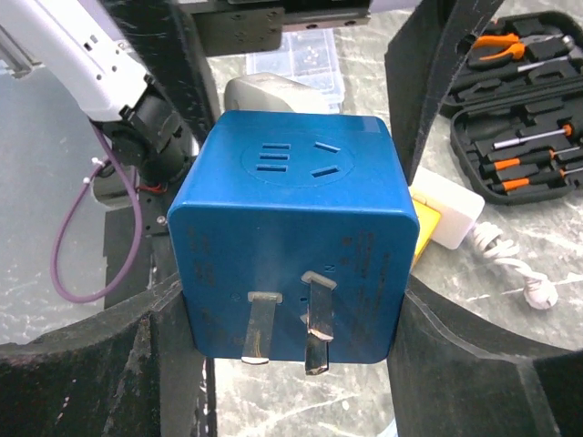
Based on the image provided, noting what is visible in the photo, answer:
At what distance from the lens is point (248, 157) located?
109 millimetres

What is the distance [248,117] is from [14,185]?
1.933 feet

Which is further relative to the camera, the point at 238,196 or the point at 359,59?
the point at 359,59

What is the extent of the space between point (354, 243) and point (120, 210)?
50.2 cm

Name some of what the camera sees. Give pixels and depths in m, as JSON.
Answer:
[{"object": "open tool case", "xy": [557, 109], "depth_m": 0.512}, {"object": "blue cube", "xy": [288, 228], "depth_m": 0.094}]

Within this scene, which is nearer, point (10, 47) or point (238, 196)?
point (238, 196)

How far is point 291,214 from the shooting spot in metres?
0.09

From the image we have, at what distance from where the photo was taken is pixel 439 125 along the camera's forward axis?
1.796ft

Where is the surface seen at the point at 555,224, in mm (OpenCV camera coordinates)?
(323, 7, 463)

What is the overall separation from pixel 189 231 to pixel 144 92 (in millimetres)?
386

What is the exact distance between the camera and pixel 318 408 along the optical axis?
406 millimetres

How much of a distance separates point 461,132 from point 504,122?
0.06 m

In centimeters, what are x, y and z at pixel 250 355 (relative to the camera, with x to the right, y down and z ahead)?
(-1.0, 3.3, 9.6)

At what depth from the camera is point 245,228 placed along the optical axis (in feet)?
0.31

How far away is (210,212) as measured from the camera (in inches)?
3.62

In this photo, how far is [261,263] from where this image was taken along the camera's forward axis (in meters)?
0.10

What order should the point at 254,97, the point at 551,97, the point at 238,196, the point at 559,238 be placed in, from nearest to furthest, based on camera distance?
1. the point at 238,196
2. the point at 254,97
3. the point at 559,238
4. the point at 551,97

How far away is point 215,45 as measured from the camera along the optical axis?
0.19 metres
